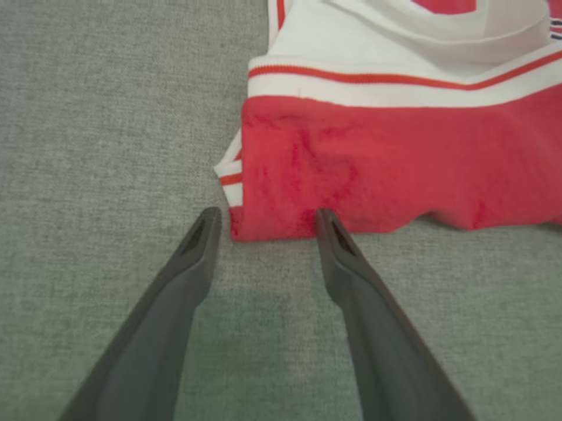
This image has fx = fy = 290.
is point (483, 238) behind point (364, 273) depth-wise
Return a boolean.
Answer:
True
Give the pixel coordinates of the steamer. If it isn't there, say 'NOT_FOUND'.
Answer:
NOT_FOUND
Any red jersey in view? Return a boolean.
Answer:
True
